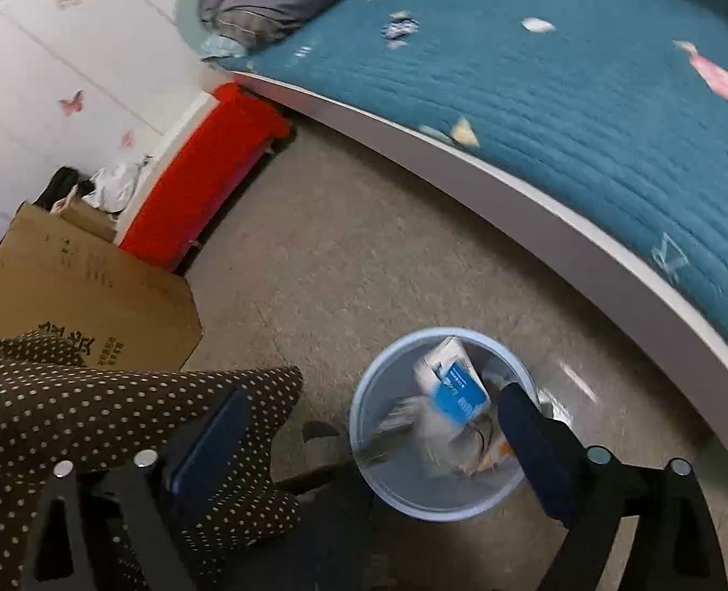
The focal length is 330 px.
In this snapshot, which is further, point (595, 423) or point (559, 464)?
point (595, 423)

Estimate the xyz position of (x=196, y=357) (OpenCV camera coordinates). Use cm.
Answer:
(-61.6, 22.5, 109.9)

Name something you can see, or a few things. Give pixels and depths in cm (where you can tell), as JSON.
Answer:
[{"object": "blue-and-white carton", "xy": [452, 385]}, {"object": "cardboard box", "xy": [91, 294], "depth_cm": 77.9}]

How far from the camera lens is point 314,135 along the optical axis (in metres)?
1.167

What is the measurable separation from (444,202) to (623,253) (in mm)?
614

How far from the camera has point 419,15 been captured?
1.397ft

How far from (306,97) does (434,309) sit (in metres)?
0.522

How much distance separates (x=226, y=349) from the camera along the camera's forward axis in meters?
1.024

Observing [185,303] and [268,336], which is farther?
[185,303]

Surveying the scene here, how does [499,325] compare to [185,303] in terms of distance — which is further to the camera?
[185,303]

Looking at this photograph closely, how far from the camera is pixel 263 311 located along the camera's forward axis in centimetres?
98.4

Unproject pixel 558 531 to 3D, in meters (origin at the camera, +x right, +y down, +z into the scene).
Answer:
(0.368, 0.452, 0.431)

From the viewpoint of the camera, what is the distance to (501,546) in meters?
0.476

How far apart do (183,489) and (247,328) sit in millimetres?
992

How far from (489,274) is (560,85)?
0.464m

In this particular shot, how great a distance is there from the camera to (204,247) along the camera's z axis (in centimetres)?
130.4

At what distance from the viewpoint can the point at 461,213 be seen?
2.449 feet

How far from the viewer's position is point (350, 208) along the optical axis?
0.937 metres
